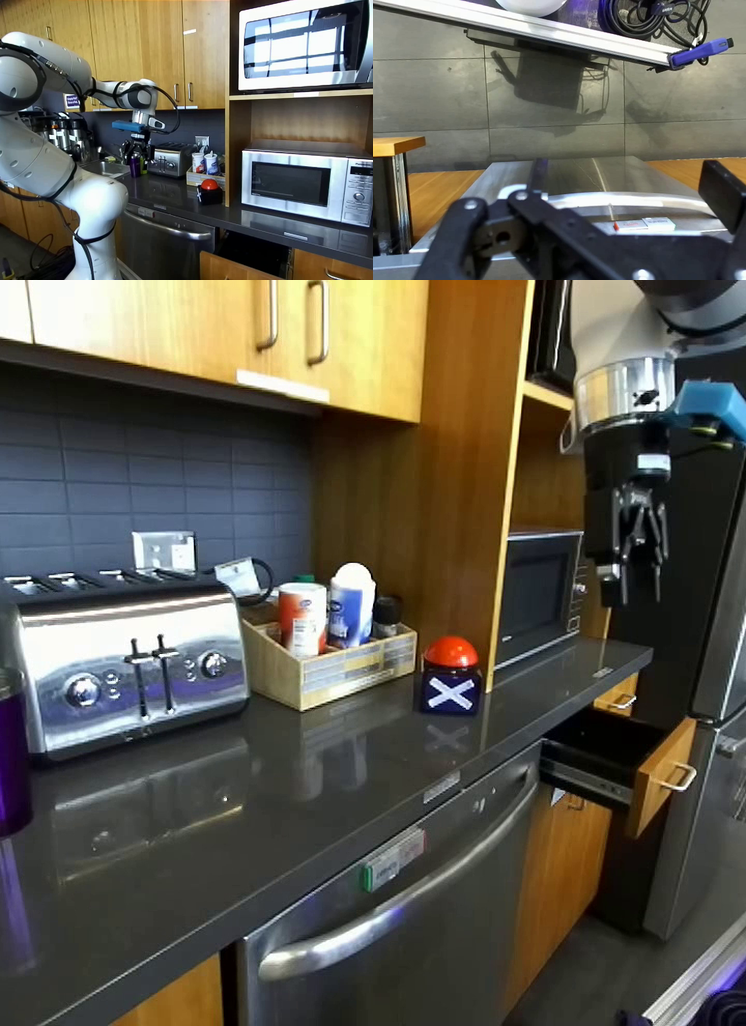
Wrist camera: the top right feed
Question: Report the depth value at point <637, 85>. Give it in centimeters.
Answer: About 127.0 centimeters.

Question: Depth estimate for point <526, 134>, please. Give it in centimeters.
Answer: About 125.0 centimeters.

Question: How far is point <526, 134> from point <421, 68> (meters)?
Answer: About 0.512 meters.

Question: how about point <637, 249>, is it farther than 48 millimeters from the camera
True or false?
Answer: True.

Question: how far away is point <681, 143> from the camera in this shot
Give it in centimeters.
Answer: About 130.8 centimeters.

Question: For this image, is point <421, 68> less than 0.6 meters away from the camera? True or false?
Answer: False.

